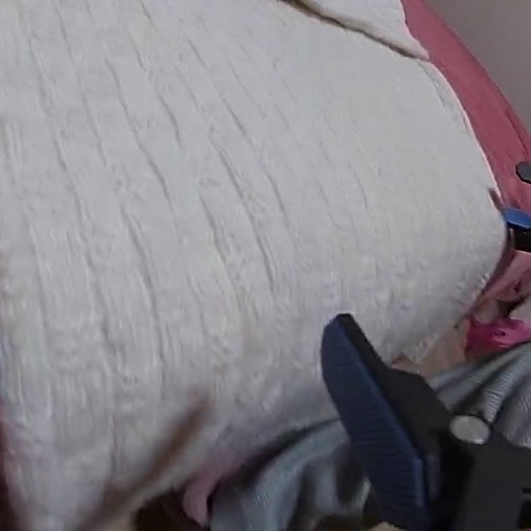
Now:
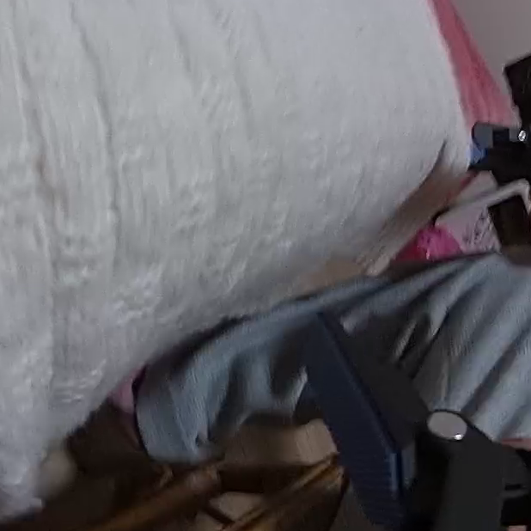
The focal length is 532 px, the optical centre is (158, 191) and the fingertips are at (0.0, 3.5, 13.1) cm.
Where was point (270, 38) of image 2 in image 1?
[288, 204]
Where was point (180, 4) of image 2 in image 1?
[209, 189]
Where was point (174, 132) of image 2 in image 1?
[205, 296]
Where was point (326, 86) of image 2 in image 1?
[345, 231]
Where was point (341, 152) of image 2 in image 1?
[365, 285]
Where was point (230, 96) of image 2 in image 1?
[253, 260]
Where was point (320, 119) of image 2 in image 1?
[339, 263]
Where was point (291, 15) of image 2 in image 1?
[313, 178]
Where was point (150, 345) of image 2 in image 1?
[196, 455]
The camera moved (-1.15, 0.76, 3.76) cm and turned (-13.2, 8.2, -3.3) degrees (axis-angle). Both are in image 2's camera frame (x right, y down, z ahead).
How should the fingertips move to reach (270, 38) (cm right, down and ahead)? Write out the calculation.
Same point in image 1: (288, 204)
Lens distortion: small
With the camera's turn undone = (288, 204) rotated by (13.2, -8.2, 3.3) degrees = (214, 86)
Shift in x = 214 − 270 = -56 px
Pixels from centre = 214 − 158 = 56 px
Depth = (focal length × move right − pixels from centre × move ahead) ÷ shift = (532 × (-1.15) − 56 × 3.76) ÷ (-56) = (-611.8 − 210.56) ÷ (-56) = -822.36 ÷ (-56) = 14.7 cm
Right of the camera ≈ 3.2 cm
Down from the camera ≈ -4.4 cm
From the fingertips = (right, down, depth) − fingertips = (3.2, -4.4, 14.7) − (0.0, 3.5, 13.1) = (3.2, -7.9, 1.6) cm
Would closing now pinch that exact spot? no
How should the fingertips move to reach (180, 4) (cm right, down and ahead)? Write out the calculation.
Same point in image 1: (209, 189)
Lens distortion: too large to triangulate
Depth by eye ≈ 12.2 cm
Right of the camera ≈ 0.5 cm
Down from the camera ≈ -4.5 cm
From the fingertips = (right, down, depth) − fingertips = (0.5, -4.5, 12.2) − (0.0, 3.5, 13.1) = (0.5, -8.0, -0.9) cm
Would closing now pinch that exact spot? no
